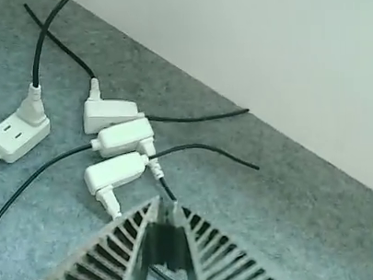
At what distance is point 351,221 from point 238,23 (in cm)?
23.6

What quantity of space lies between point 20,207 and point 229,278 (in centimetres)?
30.0

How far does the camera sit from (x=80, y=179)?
376mm

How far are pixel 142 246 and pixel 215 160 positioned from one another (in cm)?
32.3

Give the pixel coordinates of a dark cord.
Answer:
[167, 187]

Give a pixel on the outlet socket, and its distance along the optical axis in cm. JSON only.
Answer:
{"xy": [13, 137], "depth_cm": 35.9}

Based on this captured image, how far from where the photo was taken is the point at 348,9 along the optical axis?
343 mm

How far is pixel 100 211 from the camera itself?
0.366 metres

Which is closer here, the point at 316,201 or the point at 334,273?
the point at 334,273

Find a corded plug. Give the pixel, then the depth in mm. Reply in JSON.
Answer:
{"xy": [35, 102], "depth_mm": 356}

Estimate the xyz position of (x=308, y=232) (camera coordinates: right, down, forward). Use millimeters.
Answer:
(122, 92, 411)

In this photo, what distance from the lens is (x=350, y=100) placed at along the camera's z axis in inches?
15.72

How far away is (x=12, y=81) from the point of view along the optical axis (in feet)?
1.351

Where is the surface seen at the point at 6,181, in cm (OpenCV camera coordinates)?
(-15.2, 3.4, 35.8)

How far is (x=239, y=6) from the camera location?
394mm

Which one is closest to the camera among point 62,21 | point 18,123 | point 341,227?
point 18,123

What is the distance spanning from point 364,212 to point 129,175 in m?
0.257

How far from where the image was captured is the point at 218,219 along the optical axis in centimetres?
39.2

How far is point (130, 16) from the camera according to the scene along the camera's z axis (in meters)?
0.471

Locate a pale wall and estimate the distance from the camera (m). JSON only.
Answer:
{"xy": [340, 26], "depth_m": 0.356}

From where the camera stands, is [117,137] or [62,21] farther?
[62,21]
